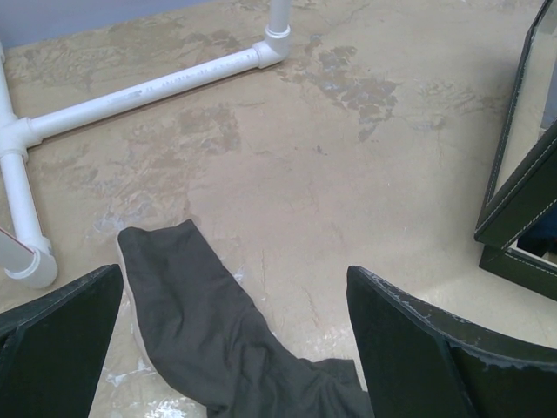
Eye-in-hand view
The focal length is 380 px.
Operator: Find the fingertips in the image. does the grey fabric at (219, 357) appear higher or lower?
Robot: Lower
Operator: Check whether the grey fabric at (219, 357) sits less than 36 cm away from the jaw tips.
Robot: Yes
